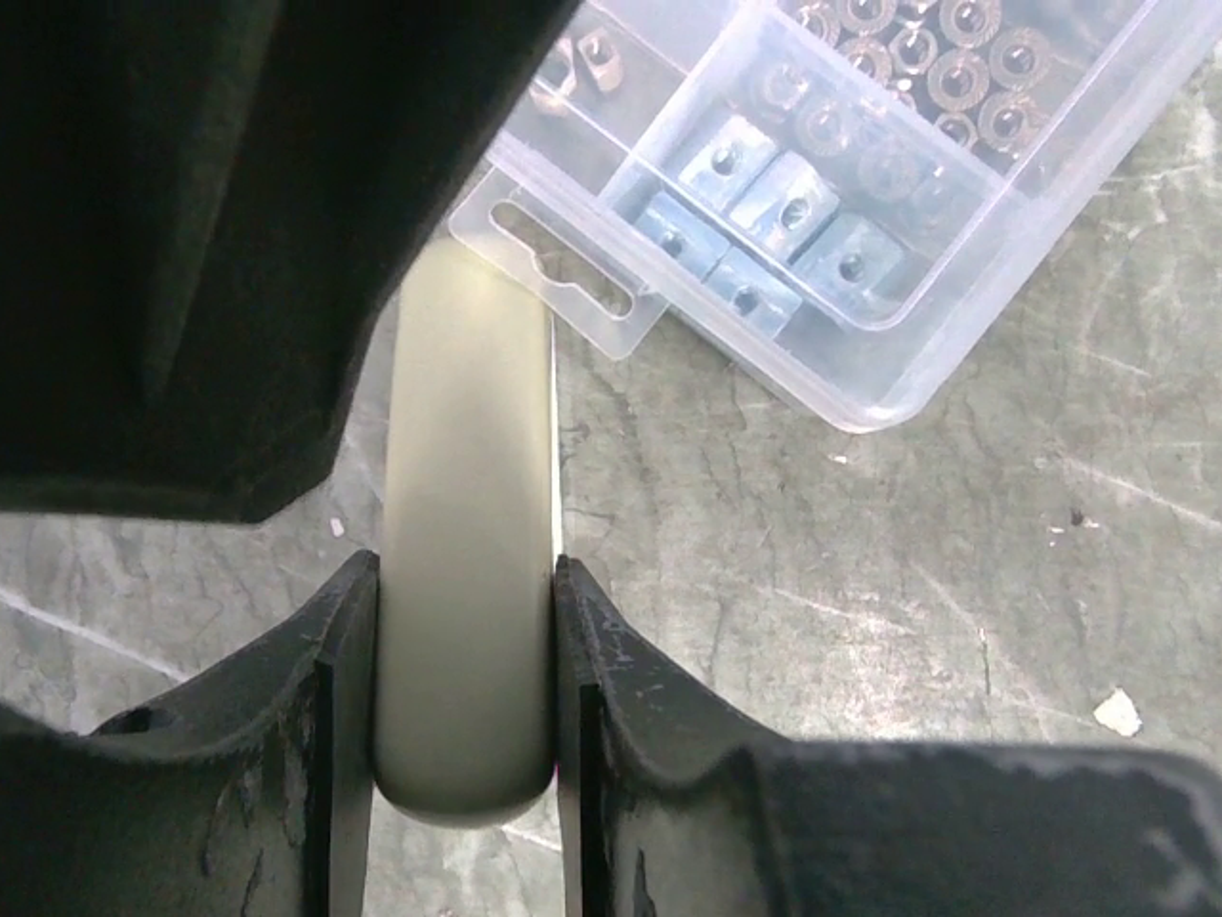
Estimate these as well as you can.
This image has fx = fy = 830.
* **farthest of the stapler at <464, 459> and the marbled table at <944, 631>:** The marbled table
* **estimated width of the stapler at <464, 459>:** 3 centimetres
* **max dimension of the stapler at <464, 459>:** 9 centimetres
